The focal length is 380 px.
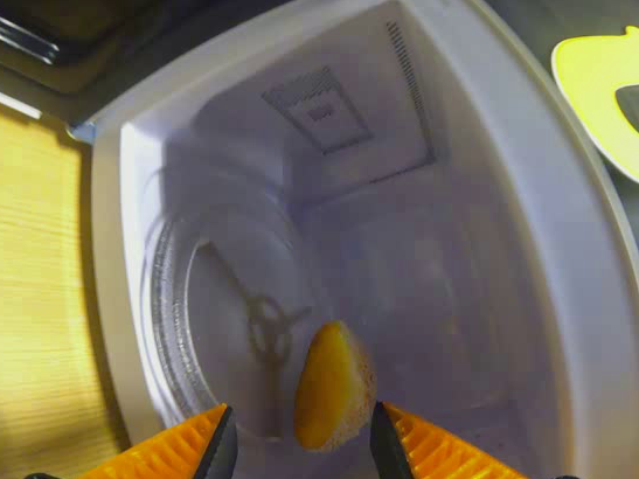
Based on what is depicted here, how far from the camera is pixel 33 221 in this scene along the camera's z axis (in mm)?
150

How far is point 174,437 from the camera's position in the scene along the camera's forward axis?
107mm

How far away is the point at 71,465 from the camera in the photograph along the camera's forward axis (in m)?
0.117

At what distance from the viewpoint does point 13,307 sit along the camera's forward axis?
0.416 ft

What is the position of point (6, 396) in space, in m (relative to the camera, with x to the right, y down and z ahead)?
(-0.136, 0.076, 0.105)

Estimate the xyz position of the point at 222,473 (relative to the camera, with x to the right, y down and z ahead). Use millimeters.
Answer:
(-32, 90, 100)

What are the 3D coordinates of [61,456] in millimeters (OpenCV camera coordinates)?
(-122, 115, 115)

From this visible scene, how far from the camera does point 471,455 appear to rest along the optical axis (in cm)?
9.4

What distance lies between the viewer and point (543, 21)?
33.3 centimetres

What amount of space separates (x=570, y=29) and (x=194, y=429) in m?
0.576

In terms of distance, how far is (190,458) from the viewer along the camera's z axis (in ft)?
0.312

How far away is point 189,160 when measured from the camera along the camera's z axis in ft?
0.695

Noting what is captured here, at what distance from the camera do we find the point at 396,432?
0.114 meters
